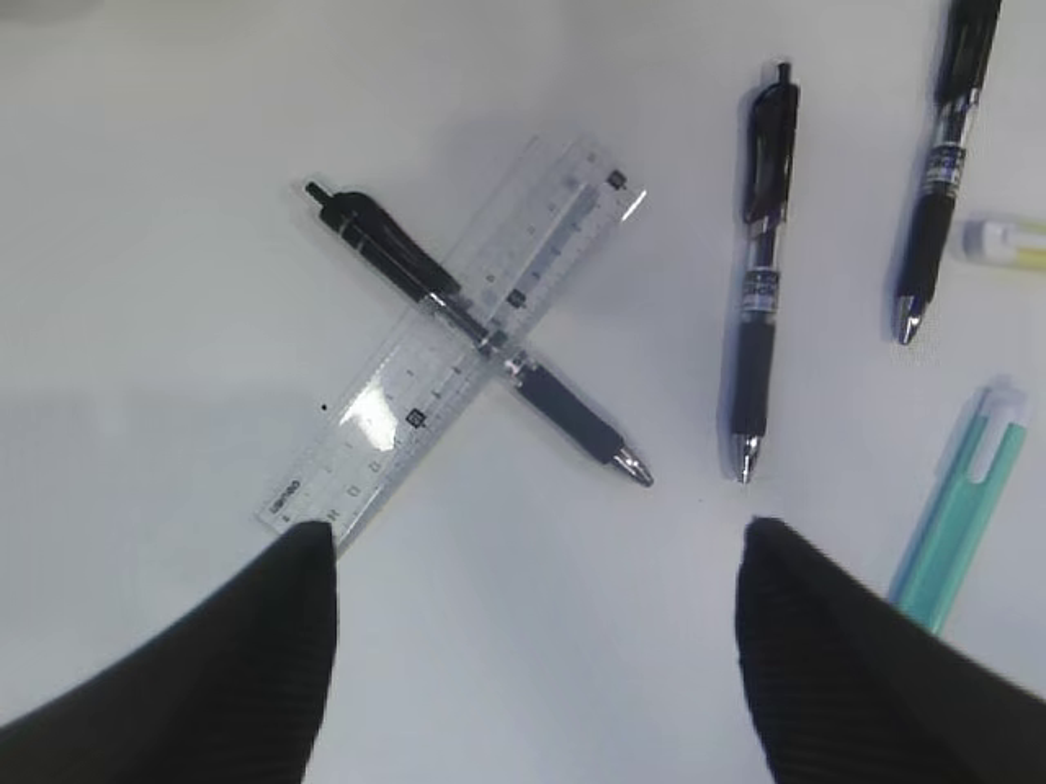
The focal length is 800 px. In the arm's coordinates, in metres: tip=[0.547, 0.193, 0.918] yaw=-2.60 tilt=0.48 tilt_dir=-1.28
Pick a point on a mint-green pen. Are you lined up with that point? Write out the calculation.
Mint-green pen: at (935, 570)
Where the gripper would land: (475, 503)
Gap right in the picture ≈ 0.155 m
Gap up in the picture ≈ -0.021 m
Picture right, in the arm's axes = (cos(yaw), sin(yaw)) = (cos(-2.60), sin(-2.60)) = (-0.857, -0.516)
Picture up, in the arm's axes = (-sin(yaw), cos(yaw)) = (0.516, -0.857)
Move = gap right × picture right + gap up × picture up = 0.155 × (-0.857, -0.516) + (-0.021) × (0.516, -0.857) = (-0.144, -0.062) m
Goal = tip + move = (0.547, 0.193) + (-0.144, -0.062) = (0.403, 0.131) m
Length of the move = √((-0.144)² + (-0.062)²) = 0.157 m
Lined up (within 0.02 m)? 0.157 ≥ 0.02, so no
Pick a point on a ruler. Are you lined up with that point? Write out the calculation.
Ruler: at (546, 216)
Where the gripper would land: (475, 503)
Gap right in the picture ≈ 0.023 m
Gap up in the picture ≈ 0.096 m
Picture right, in the arm's axes = (cos(yaw), sin(yaw)) = (cos(-2.60), sin(-2.60)) = (-0.857, -0.516)
Picture up, in the arm's axes = (-sin(yaw), cos(yaw)) = (0.516, -0.857)
Move = gap right × picture right + gap up × picture up = 0.023 × (-0.857, -0.516) + 0.096 × (0.516, -0.857) = (0.030, -0.094) m
Goal = tip + move = (0.547, 0.193) + (0.030, -0.094) = (0.577, 0.099) m
Length of the move = √(0.030² + (-0.094)²) = 0.099 m
Lined up (within 0.02 m)? 0.099 ≥ 0.02, so no
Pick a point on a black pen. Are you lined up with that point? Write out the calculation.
Black pen: at (971, 25)
Where the gripper would land: (475, 503)
Gap right in the picture ≈ 0.177 m
Gap up in the picture ≈ 0.174 m
Picture right, in the arm's axes = (cos(yaw), sin(yaw)) = (cos(-2.60), sin(-2.60)) = (-0.857, -0.516)
Picture up, in the arm's axes = (-sin(yaw), cos(yaw)) = (0.516, -0.857)
Move = gap right × picture right + gap up × picture up = 0.177 × (-0.857, -0.516) + 0.174 × (0.516, -0.857) = (-0.062, -0.240) m
Goal = tip + move = (0.547, 0.193) + (-0.062, -0.240) = (0.485, -0.047) m
Length of the move = √((-0.062)² + (-0.240)²) = 0.248 m
Lined up (within 0.02 m)? 0.248 ≥ 0.02, so no
